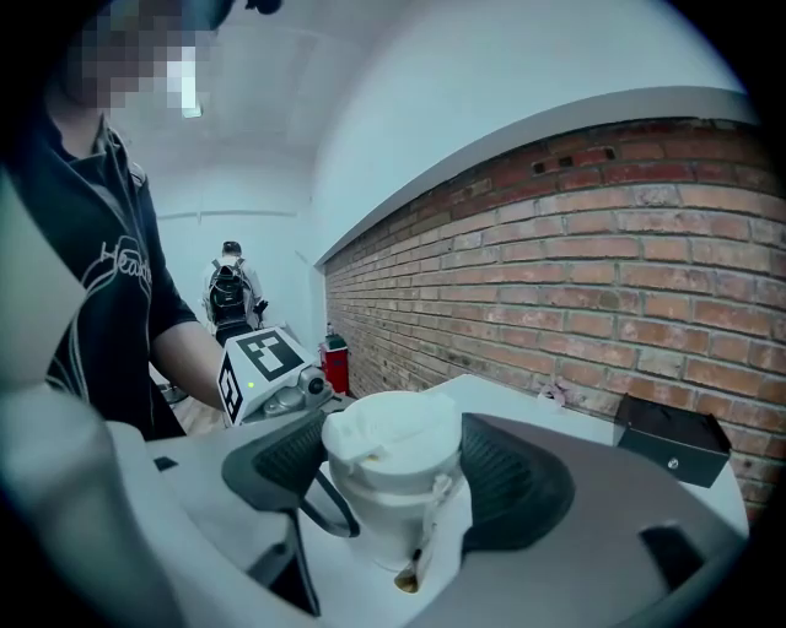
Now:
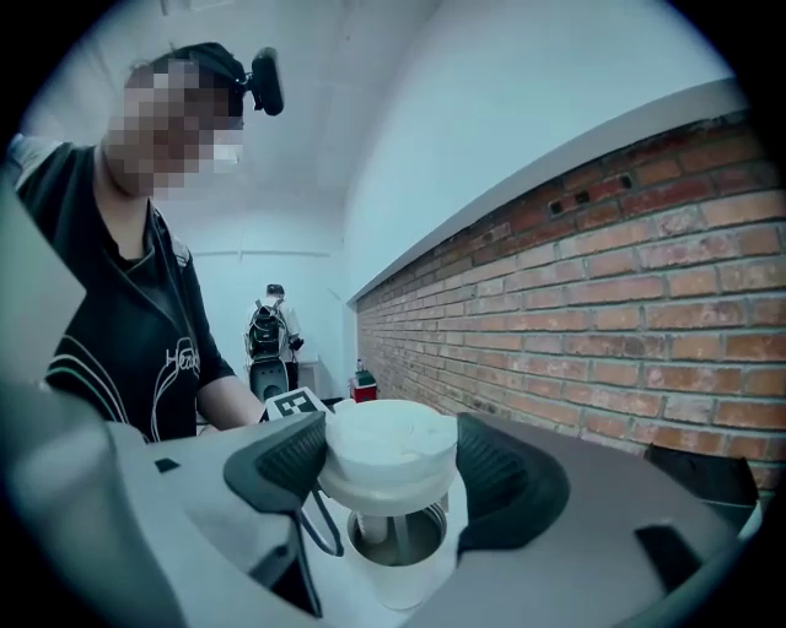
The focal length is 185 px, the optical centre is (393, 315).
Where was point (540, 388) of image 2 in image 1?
[516, 338]
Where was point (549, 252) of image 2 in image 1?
[529, 208]
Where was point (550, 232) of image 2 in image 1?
[532, 190]
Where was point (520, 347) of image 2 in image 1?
[495, 299]
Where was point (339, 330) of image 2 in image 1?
[307, 294]
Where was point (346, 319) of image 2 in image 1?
[314, 282]
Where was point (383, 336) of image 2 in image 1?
[354, 297]
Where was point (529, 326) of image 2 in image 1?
[506, 278]
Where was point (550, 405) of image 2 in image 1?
[525, 354]
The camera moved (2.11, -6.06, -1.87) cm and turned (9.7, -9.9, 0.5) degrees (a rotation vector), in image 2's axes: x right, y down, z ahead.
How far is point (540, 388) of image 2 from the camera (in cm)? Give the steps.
Same point in image 1: (516, 338)
Lens distortion: too large to triangulate
Depth by eye ≈ 39.3 cm
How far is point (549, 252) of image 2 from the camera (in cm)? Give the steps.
Same point in image 1: (529, 208)
Lens distortion: too large to triangulate
Depth by eye ≈ 37.4 cm
